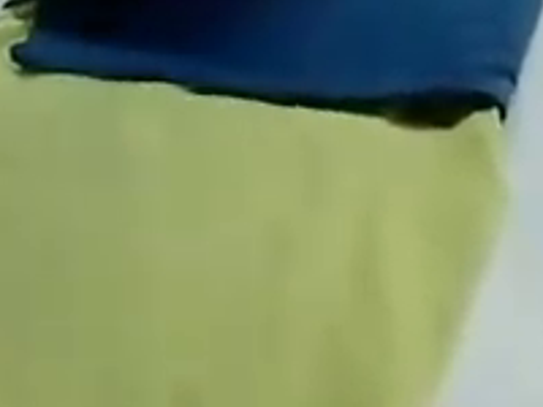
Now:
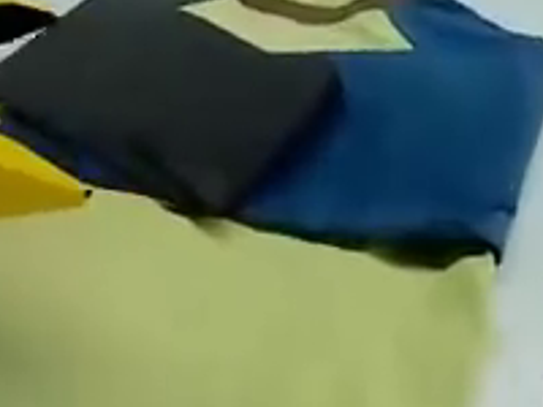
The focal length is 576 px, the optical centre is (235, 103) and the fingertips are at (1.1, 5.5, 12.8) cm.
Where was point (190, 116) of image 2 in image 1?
[208, 13]
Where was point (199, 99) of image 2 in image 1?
[217, 0]
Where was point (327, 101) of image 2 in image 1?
out of view
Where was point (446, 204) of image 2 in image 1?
[453, 73]
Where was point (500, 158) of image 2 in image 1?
[502, 38]
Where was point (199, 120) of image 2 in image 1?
[216, 16]
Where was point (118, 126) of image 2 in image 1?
[140, 25]
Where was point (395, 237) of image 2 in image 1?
[405, 100]
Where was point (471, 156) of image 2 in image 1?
[474, 36]
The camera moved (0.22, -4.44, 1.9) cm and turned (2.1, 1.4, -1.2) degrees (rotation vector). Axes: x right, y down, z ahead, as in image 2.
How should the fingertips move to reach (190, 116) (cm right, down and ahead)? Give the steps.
Same point in image 1: (208, 13)
Lens distortion: small
With the camera's turn undone = (208, 13) rotated by (-2.1, -1.4, 1.2) degrees = (196, 34)
Disparity in y = 34 - 116 = -82 px
Pixels from centre = 34 - 103 = -69 px
Depth = (focal length * move down - pixels from centre * move ahead) / disparity = (576 * (-4.44) - (-69) * 1.9) / (-82) = (-2557.44 - (-131.1)) / (-82) = -2426.34 / (-82) = 29.6 cm
Right of the camera = (x - centre x) * depth / focal length = (190 - 235) * 29.6 / 576 = -2.3 cm
Down from the camera = (y - centre y) * depth / focal length = (116 - 103) * 29.6 / 576 = 0.7 cm
From the fingertips = (right, down, depth) - fingertips = (-2.3, 0.7, 29.6) - (1.1, 5.5, 12.8) = (-3.4, -4.8, 16.8) cm
Between the fingers? no
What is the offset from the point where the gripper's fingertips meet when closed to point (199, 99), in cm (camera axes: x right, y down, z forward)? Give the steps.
Same point in image 1: (217, 0)
Lens distortion: small
With the camera's turn undone = (217, 0) rotated by (-2.1, -1.4, 1.2) degrees = (205, 21)
Disparity in y = 21 - 99 = -78 px
Pixels from centre = 21 - 103 = -82 px
Depth = (focal length * move down - pixels from centre * move ahead) / disparity = (576 * (-4.44) - (-82) * 1.9) / (-78) = (-2557.44 - (-155.8)) / (-78) = -2401.64 / (-78) = 30.8 cm
Right of the camera = (x - centre x) * depth / focal length = (199 - 235) * 30.8 / 576 = -1.9 cm
Down from the camera = (y - centre y) * depth / focal length = (99 - 103) * 30.8 / 576 = -0.2 cm
From the fingertips = (right, down, depth) - fingertips = (-1.9, -0.2, 30.8) - (1.1, 5.5, 12.8) = (-3.0, -5.7, 18.0) cm
Between the fingers? no
